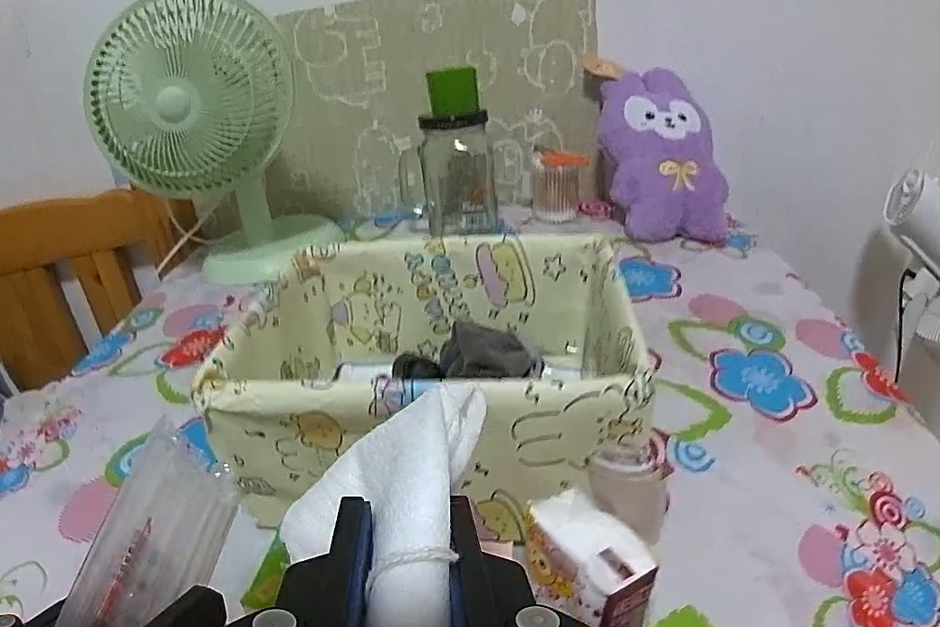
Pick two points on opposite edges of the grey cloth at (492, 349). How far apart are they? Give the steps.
Physical size ≈ 4.9 cm
Edges: (442, 349), (528, 349)
Size in pixels = 528 - 442 = 86 px
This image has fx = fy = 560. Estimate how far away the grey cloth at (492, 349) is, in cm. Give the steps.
Distance = focal length * physical size / size in pixels = 560 * 4.9 / 86 = 31.9 cm
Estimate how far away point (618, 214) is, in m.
0.604
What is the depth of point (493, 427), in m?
0.209
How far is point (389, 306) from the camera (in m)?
0.355
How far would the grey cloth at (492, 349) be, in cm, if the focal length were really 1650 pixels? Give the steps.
Distance = focal length * physical size / size in pixels = 1650 * 4.9 / 86 = 94.0 cm
